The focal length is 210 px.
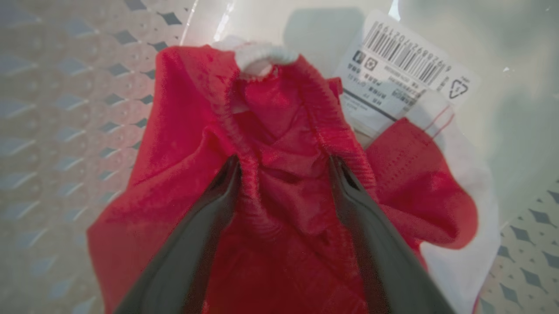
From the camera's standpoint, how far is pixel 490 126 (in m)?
0.11

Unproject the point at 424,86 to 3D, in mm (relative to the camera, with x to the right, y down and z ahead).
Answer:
(71, -31, 102)

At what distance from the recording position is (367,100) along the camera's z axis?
0.11 meters

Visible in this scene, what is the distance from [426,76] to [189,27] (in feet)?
0.37

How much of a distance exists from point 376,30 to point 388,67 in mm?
18

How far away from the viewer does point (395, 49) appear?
0.10 meters

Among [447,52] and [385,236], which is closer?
[385,236]

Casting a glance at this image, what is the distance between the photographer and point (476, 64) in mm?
98

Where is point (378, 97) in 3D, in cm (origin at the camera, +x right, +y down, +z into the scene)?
(4.9, -2.6, 10.6)

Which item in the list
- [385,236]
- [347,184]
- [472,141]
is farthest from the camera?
[472,141]

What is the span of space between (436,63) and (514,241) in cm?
10.2

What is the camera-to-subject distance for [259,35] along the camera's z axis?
0.10 m

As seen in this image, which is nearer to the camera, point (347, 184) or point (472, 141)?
point (347, 184)

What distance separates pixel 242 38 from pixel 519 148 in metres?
0.15

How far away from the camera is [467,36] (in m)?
0.09

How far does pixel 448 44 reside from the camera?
3.78 inches

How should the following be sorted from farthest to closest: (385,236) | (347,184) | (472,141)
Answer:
(472,141) → (347,184) → (385,236)

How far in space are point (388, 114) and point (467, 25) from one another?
0.05 m

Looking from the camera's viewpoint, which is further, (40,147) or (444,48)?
(444,48)

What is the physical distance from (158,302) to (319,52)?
0.11 m

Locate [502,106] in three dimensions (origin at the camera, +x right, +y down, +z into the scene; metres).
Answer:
(0.113, -0.022, 0.103)

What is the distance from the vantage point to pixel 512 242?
0.345ft

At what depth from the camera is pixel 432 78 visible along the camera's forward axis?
0.331 ft
